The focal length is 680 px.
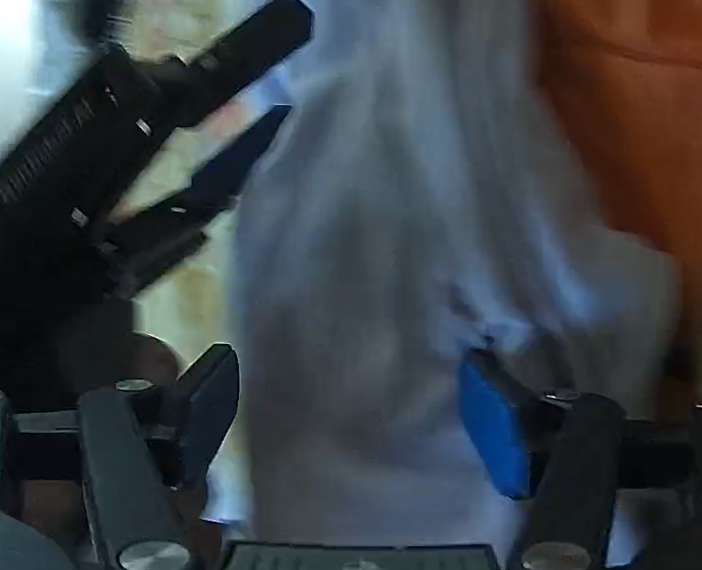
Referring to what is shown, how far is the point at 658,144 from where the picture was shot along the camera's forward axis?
0.457ft

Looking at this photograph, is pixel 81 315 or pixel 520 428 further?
pixel 81 315

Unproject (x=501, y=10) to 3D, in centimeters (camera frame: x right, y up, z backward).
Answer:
(4.0, 7.1, -16.6)

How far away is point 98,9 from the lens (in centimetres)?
88.1

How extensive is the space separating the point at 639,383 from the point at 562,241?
3.5 centimetres

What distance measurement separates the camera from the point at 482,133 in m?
0.16

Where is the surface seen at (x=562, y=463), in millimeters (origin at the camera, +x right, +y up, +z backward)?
(25, -22, -78)

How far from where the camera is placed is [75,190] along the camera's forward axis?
15.4 cm

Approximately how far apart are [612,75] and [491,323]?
66 millimetres

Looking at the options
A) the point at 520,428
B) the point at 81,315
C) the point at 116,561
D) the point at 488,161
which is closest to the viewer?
the point at 116,561

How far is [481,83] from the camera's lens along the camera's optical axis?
0.535 feet

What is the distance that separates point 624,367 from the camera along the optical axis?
13.4 centimetres

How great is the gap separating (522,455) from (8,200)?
0.13 metres

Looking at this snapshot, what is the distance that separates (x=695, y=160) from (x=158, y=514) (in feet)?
0.41

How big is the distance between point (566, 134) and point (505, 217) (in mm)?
28

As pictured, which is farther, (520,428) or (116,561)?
(520,428)

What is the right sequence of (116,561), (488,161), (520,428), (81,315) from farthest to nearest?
(81,315) > (488,161) > (520,428) > (116,561)

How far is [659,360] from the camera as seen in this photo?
13.3cm

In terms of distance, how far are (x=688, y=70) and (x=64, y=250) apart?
0.16m

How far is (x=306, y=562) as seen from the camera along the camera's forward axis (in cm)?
6.0

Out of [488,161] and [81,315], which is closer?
[488,161]

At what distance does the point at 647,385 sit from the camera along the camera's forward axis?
0.437 ft

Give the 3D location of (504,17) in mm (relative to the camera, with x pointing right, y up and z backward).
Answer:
(40, 69, -165)
